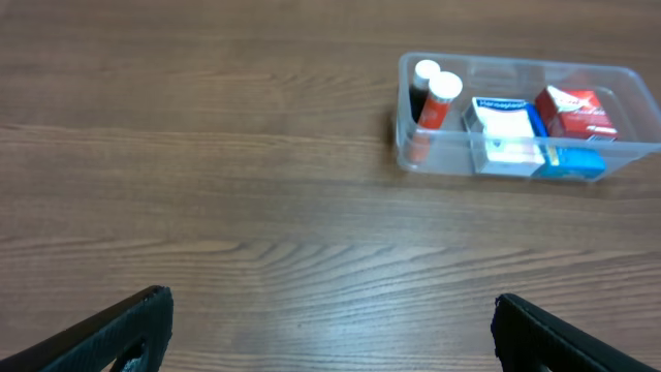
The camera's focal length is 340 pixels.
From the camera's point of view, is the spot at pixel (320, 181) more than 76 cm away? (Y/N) N
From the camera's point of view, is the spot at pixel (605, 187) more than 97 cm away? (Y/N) N
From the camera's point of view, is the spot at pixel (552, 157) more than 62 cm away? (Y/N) N
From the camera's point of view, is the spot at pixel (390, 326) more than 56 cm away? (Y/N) N
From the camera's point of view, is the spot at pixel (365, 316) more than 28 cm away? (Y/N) Y
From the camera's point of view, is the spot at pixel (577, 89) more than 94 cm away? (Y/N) N
